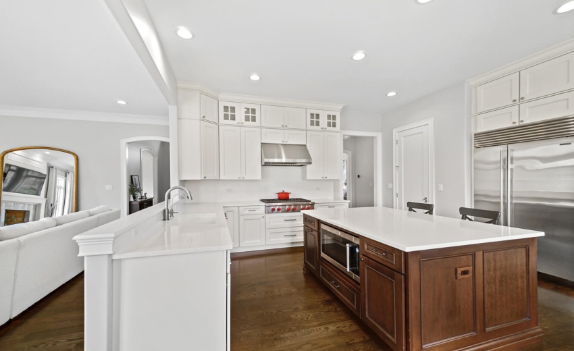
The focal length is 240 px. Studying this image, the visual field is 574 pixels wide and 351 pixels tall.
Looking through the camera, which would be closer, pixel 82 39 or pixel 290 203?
pixel 82 39

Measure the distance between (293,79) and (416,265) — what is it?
289 cm

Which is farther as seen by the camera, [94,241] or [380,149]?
[380,149]

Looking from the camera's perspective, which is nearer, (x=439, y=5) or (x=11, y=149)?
(x=439, y=5)

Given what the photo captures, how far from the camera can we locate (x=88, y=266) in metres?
1.21

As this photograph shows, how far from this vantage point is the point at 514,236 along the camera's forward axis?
1577 millimetres

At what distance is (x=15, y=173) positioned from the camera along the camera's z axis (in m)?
4.05

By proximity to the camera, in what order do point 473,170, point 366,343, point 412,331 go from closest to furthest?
point 412,331, point 366,343, point 473,170

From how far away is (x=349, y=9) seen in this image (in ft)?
6.65

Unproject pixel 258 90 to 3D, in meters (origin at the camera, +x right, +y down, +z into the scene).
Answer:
(-0.46, -1.39, 3.88)

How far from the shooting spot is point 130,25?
5.57 feet

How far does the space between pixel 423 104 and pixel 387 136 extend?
38.6 inches

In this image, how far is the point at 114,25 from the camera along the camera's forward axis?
69.4 inches

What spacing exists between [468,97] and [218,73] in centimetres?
363

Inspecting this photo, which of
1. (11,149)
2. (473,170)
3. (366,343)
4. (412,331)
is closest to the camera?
(412,331)

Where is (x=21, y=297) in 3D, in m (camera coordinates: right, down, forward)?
(-2.42, 1.11, 2.17)

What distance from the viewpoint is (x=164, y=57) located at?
2.70 m

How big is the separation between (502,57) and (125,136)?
19.9ft

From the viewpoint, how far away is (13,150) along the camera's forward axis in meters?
4.08

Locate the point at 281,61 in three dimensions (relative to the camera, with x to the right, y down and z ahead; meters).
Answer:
(-0.06, -1.40, 2.93)

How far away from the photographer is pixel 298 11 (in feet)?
6.68

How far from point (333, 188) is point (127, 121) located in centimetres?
435

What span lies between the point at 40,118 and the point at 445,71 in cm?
661
